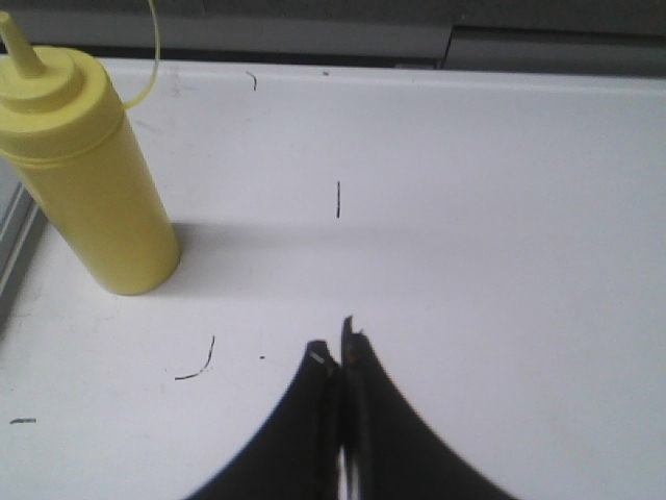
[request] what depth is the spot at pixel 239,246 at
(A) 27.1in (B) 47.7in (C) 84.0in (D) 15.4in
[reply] D
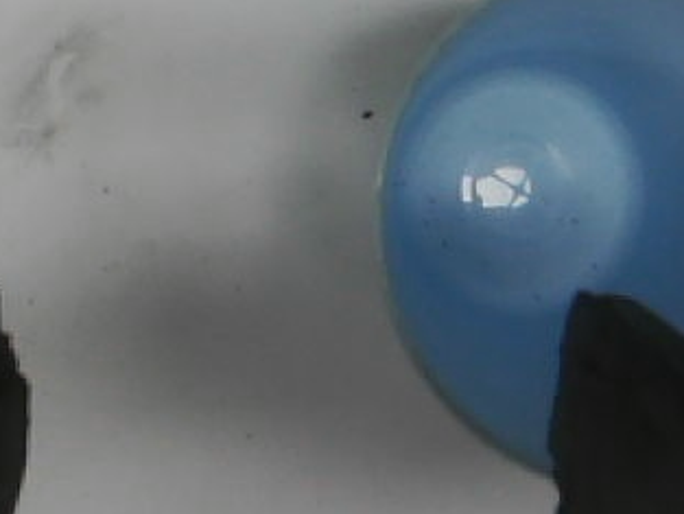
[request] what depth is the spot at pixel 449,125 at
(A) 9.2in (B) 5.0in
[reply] A
